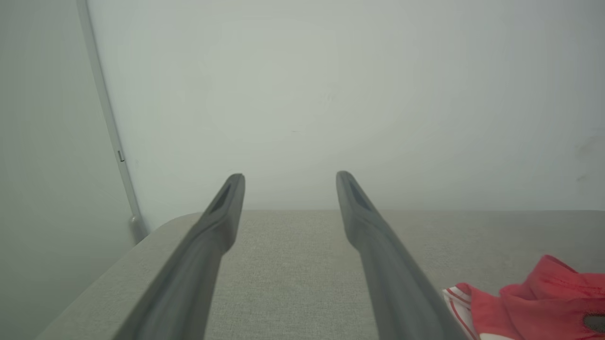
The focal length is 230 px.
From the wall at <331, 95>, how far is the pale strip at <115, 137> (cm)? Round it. about 67 cm
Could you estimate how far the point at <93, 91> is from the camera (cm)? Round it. about 63 cm
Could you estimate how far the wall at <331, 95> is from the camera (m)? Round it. about 0.63 m
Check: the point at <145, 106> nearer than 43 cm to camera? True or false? false
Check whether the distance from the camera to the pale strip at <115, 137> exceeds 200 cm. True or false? false
